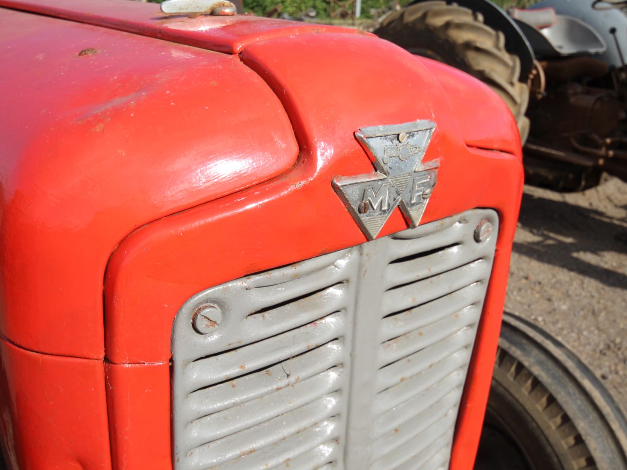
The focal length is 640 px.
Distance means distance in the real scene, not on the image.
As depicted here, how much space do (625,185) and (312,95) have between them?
528 centimetres

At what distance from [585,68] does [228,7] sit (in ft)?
12.6

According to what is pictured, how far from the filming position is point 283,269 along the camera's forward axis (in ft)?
2.89

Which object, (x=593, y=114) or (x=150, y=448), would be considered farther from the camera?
(x=593, y=114)

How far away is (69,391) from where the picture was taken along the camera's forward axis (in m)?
0.81

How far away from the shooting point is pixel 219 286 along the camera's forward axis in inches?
32.8

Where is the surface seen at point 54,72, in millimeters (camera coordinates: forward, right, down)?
(944, -377, -236)

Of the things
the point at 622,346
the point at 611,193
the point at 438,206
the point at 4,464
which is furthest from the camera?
the point at 611,193

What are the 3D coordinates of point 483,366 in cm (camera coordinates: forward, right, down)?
(132, 35, 27)

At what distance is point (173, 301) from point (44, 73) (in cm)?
42

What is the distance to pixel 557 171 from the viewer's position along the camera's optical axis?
4.24 meters

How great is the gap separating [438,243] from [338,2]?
52.6ft

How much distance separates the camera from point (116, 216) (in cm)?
75

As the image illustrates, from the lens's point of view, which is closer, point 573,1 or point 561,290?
point 561,290

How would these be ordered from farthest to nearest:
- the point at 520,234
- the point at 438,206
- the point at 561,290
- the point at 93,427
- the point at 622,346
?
the point at 520,234 > the point at 561,290 > the point at 622,346 > the point at 438,206 > the point at 93,427

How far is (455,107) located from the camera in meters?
1.04

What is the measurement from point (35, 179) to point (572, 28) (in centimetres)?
452

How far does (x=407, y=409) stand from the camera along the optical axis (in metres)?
1.18

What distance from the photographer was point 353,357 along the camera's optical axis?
1.02 metres

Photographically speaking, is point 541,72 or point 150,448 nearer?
point 150,448

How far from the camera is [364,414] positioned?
1.09m

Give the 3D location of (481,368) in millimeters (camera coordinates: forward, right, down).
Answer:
(1313, 344, 275)

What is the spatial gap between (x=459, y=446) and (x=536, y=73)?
323cm
